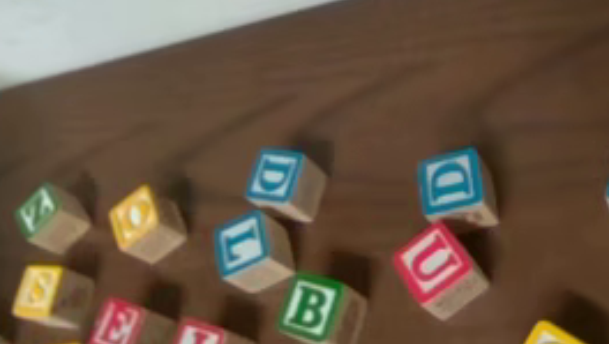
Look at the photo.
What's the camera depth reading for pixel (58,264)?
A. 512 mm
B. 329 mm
A
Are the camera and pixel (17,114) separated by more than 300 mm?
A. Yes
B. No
A
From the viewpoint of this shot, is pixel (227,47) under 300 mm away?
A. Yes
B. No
B
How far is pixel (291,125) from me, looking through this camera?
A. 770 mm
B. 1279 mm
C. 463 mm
C
